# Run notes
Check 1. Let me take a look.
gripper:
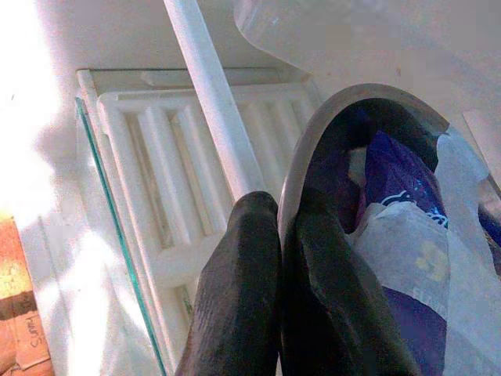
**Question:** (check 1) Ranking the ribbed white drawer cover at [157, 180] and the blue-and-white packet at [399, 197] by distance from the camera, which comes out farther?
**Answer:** ribbed white drawer cover

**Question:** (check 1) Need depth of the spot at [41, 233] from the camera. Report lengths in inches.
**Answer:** 15.5

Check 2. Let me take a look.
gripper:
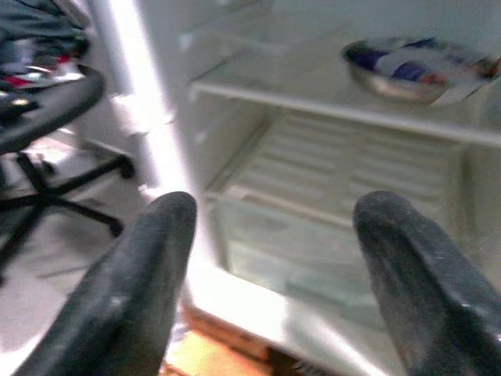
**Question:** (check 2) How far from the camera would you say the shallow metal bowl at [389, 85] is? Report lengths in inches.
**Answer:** 12.3

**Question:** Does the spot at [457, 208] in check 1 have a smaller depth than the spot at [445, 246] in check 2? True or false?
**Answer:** false

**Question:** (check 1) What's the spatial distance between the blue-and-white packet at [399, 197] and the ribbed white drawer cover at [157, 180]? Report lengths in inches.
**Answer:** 6.5

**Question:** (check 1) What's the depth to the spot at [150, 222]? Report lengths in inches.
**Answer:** 8.6

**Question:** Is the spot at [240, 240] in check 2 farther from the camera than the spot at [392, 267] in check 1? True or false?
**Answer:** true

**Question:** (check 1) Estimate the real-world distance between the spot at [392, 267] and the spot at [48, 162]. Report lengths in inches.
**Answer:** 16.9

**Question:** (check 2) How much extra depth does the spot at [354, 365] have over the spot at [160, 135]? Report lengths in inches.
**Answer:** 5.2

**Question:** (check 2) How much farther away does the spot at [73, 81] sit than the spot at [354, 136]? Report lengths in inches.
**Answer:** 10.8

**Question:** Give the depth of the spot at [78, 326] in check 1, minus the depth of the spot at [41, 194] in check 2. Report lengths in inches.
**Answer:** -24.5

